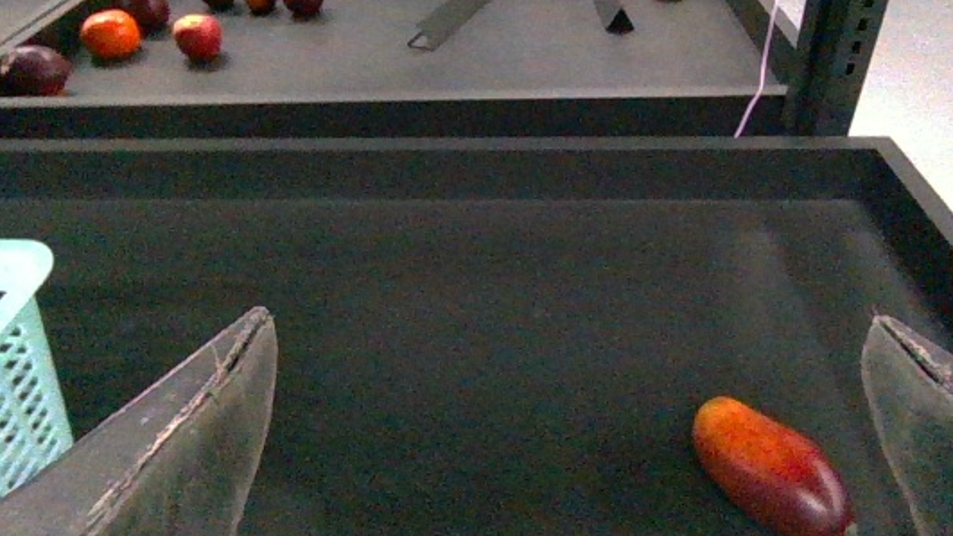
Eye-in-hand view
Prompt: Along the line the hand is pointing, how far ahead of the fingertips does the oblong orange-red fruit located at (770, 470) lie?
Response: 23.8cm

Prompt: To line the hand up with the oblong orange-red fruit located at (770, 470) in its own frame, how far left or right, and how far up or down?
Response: right by 16.6cm, then down by 33.7cm

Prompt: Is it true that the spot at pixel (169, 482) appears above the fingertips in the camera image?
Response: no

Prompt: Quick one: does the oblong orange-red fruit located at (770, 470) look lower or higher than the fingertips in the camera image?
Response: lower

